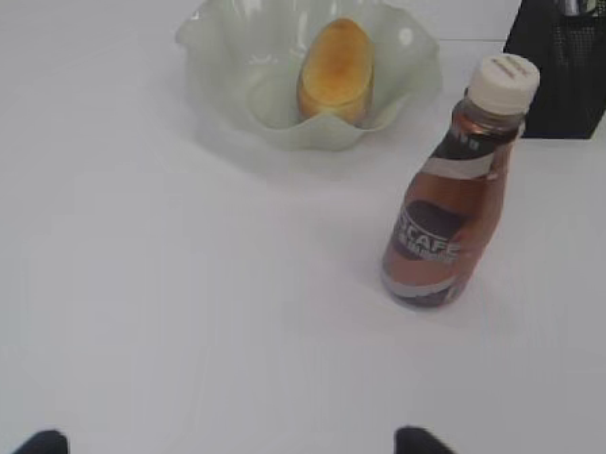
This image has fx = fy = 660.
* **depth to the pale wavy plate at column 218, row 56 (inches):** 22
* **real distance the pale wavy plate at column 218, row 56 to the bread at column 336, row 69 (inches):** 4
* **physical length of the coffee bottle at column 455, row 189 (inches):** 6
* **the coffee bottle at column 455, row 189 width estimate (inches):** 2
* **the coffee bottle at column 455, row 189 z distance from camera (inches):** 14
